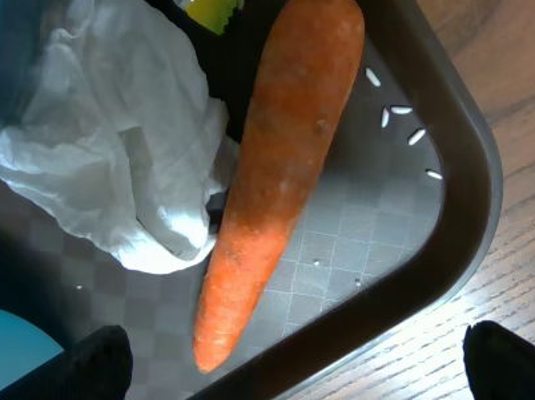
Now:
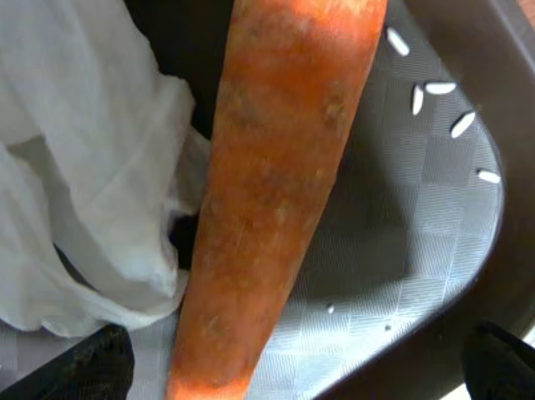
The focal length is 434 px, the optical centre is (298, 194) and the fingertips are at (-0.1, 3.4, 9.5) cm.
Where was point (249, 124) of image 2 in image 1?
[266, 129]
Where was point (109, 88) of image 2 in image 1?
[182, 105]
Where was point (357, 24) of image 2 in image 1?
[338, 72]
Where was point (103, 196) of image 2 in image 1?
[172, 168]
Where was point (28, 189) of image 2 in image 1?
[127, 161]
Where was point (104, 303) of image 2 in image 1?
[157, 248]
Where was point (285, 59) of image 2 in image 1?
[292, 90]
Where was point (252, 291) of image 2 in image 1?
[261, 237]
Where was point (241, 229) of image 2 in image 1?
[257, 195]
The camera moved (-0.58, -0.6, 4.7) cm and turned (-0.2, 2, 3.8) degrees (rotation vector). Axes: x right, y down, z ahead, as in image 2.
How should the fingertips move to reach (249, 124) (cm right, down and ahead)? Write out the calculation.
In image 1: (266, 129)
Lens distortion: small
Corrected for the turn = (266, 129) rotated by (0.2, -2, -3.8) degrees = (246, 130)
Disparity in y = 130 - 124 = 6 px, too small to triangulate
Depth by eye ~ 7.9 cm
Right of the camera = (x - centre x) * depth / focal length = (249 - 298) * 7.9 / 434 = -0.9 cm
Down from the camera = (y - centre y) * depth / focal length = (124 - 194) * 7.9 / 434 = -1.3 cm
Offset = (right, down, depth) - fingertips = (-0.9, -1.3, 7.9) - (-0.1, 3.4, 9.5) = (-0.8, -4.7, -1.6) cm
Would the fingertips close on that exact spot? no
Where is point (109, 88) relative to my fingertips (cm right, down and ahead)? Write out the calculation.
In image 1: (182, 105)
Lens distortion: small
Corrected for the turn = (182, 105) rotated by (0.2, -2, -3.8) degrees = (160, 111)
Disparity in x = 160 - 109 = 51 px
Pixels from centre = 160 - 298 = -138 px
Depth = (focal length * move right - pixels from centre * move ahead) / disparity = (434 * (-0.58) - (-138) * 4.7) / 51 = (-251.72 - (-648.6)) / 51 = 396.88 / 51 = 7.8 cm
Right of the camera = (x - centre x) * depth / focal length = (109 - 298) * 7.8 / 434 = -3.4 cm
Down from the camera = (y - centre y) * depth / focal length = (88 - 194) * 7.8 / 434 = -1.9 cm
Offset = (right, down, depth) - fingertips = (-3.4, -1.9, 7.8) - (-0.1, 3.4, 9.5) = (-3.3, -5.3, -1.7) cm
Would the fingertips close on that exact spot? no
